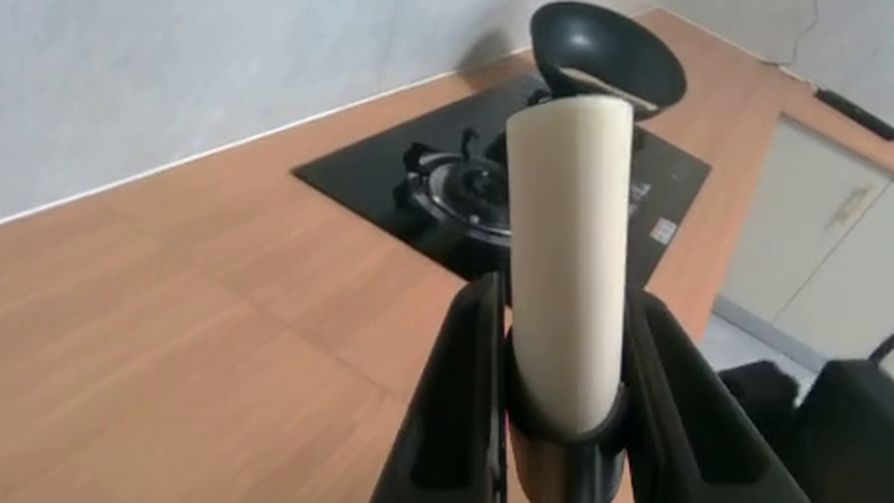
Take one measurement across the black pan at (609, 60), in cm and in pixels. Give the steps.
Physical size ~ 27.4 cm
Opposite edges: (532, 39), (686, 82)
Size in the image = sqrt((686 - 532)**2 + (82 - 39)**2) = 160 px
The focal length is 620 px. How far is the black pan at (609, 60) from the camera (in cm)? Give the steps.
Depth = focal length * physical size / size in the image = 620 * 27.4 / 160 = 106.2 cm
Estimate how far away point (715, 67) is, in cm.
167.9
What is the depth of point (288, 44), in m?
0.658
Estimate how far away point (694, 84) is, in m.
1.477
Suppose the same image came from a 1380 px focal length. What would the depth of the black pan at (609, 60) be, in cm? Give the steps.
Depth = focal length * physical size / size in the image = 1380 * 27.4 / 160 = 236.3 cm
